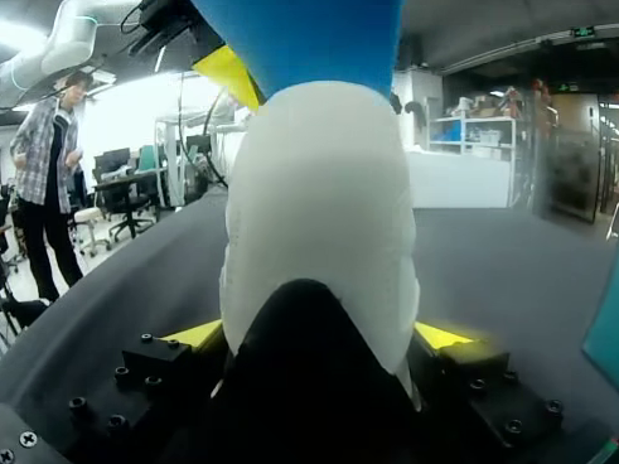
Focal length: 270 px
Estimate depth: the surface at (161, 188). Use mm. 2039
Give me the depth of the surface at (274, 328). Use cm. 6.7
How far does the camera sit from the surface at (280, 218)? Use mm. 71
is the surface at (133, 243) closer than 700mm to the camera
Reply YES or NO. YES.
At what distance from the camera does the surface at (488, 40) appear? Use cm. 249.8
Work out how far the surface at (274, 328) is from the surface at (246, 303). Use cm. 1.3
